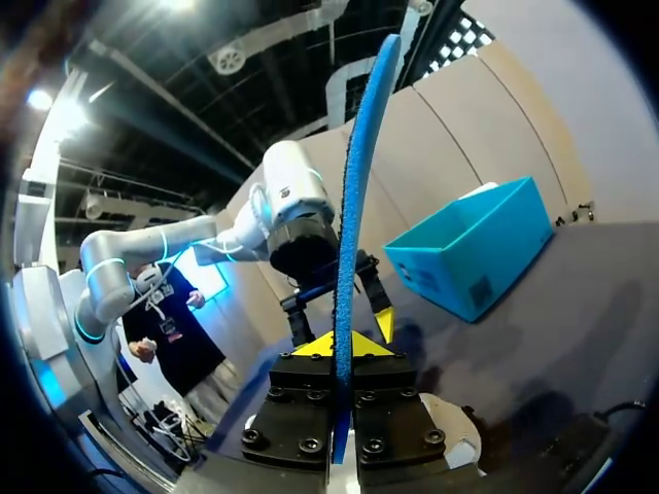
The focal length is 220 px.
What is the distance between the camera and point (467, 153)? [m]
1.54
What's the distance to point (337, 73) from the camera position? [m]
3.52
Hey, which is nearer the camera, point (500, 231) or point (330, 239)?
point (330, 239)
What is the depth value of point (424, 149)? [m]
1.65
